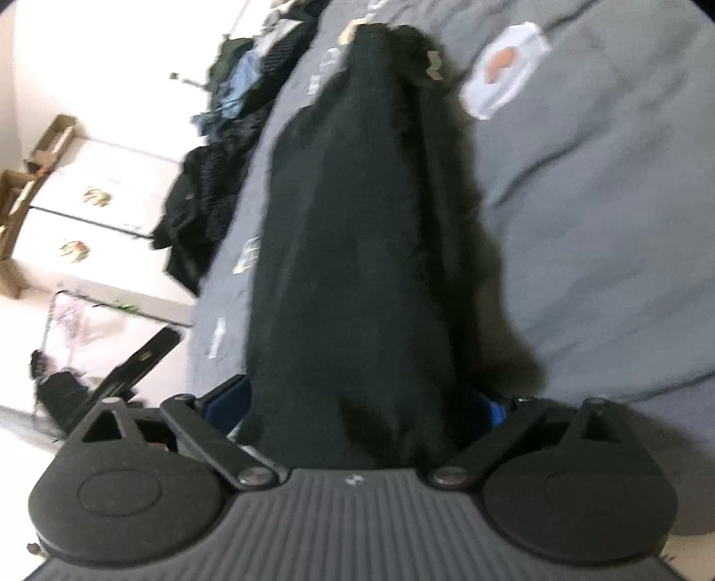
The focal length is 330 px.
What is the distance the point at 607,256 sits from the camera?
0.090m

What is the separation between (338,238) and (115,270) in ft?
7.447

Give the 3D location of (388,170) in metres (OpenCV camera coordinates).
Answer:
(0.017, -0.063, 0.152)

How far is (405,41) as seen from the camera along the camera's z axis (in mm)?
179

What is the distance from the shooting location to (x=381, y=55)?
0.546 feet

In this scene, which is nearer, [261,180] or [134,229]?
[261,180]

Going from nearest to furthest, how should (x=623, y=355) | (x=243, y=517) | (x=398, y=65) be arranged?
1. (x=243, y=517)
2. (x=623, y=355)
3. (x=398, y=65)

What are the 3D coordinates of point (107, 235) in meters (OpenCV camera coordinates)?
(-1.693, -0.456, 1.814)

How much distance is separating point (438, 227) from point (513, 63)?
0.108 m

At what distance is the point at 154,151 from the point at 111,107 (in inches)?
22.77

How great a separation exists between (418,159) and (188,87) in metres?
2.340

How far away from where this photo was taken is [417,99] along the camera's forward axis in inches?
6.22

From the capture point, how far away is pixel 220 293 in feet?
2.083

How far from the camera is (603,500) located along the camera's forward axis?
40 mm

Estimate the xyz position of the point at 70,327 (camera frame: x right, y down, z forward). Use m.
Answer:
(-2.108, 0.194, 1.813)

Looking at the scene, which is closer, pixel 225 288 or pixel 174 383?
pixel 225 288

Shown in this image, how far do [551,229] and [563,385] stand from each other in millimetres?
60

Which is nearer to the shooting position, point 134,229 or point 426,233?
point 426,233

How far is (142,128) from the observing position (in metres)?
1.932

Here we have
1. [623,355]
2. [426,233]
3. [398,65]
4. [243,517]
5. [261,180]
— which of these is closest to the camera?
[243,517]

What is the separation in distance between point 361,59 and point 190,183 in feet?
2.200

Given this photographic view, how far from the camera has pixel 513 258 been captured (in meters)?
0.128

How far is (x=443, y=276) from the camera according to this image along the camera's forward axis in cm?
13.3
